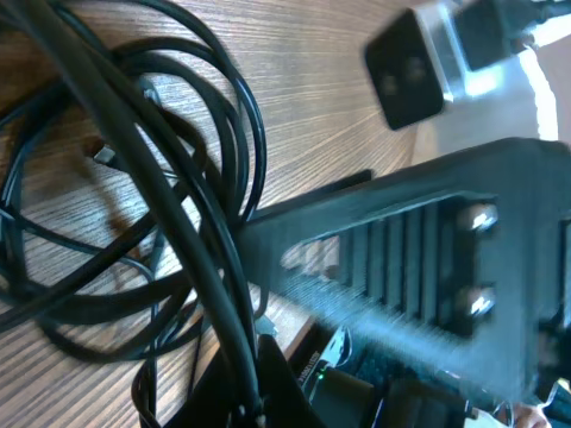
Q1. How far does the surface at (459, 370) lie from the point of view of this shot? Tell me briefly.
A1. Roughly 4.0 inches from the viewpoint.

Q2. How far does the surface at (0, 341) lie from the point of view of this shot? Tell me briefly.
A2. Roughly 5.0 inches from the viewpoint.

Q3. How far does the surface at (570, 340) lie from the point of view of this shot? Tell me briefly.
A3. Roughly 4.3 inches from the viewpoint.

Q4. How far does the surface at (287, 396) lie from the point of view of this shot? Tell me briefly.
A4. Roughly 2.5 inches from the viewpoint.

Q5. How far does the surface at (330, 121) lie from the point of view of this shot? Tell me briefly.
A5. Roughly 13.9 inches from the viewpoint.

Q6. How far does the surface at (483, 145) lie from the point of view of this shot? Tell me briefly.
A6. Roughly 4.1 inches from the viewpoint.

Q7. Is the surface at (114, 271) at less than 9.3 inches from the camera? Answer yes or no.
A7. Yes.

